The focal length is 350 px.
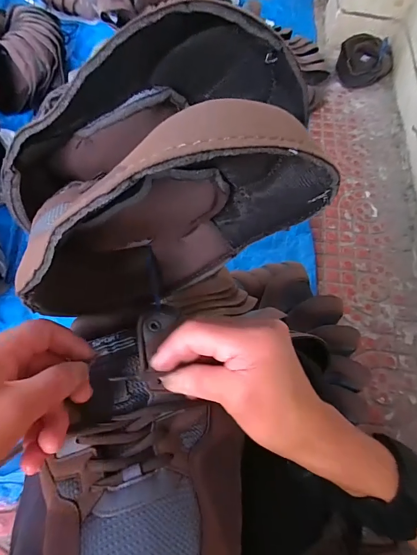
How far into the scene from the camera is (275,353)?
0.619 ft

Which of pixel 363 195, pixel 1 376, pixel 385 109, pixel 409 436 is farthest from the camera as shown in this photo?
pixel 385 109

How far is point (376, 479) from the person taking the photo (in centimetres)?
20.0

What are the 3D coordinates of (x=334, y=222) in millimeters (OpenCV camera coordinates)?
(346, -151, 959)

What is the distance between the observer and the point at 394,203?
3.261 ft

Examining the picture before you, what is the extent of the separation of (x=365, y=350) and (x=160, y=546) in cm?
73.0

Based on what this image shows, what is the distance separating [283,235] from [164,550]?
793mm

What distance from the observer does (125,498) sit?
0.200 metres

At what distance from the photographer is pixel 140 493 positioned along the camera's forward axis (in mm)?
201

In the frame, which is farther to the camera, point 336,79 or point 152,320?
point 336,79

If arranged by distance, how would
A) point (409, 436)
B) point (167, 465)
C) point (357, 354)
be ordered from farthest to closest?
point (357, 354), point (409, 436), point (167, 465)

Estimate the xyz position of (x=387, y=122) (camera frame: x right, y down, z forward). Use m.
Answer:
(0.568, -0.494, 1.112)

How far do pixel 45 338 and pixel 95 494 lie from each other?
97 mm

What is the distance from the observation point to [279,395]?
0.188 metres

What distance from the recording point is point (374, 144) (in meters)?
1.078

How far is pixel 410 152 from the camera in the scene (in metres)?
1.034

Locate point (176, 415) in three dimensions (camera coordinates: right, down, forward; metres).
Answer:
(-0.022, 0.095, 0.240)

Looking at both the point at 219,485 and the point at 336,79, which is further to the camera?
the point at 336,79

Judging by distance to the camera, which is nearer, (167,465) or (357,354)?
(167,465)

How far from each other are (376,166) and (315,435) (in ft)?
3.448

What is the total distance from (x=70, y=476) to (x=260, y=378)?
14.2 cm

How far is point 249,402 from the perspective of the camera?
18.8cm

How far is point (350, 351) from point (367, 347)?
0.308 metres
